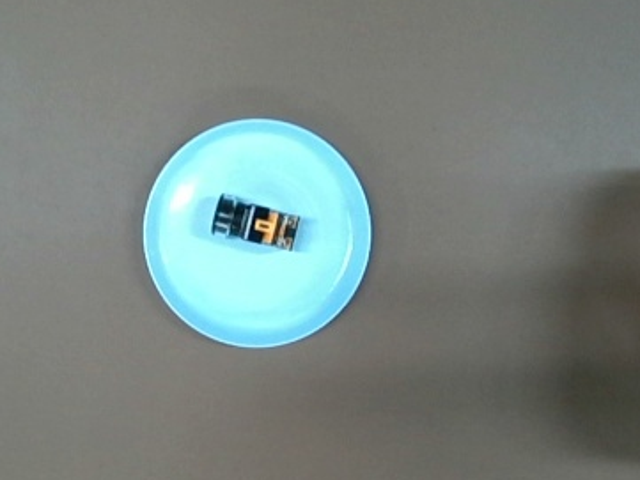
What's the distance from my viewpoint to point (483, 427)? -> 60.6 cm
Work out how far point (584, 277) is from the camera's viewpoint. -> 61.2 cm
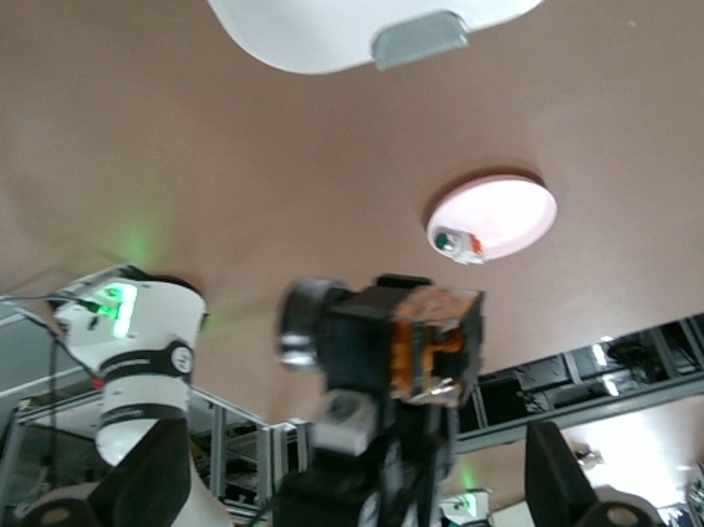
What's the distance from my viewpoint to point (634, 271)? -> 98.8 cm
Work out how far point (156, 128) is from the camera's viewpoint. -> 62.2 cm
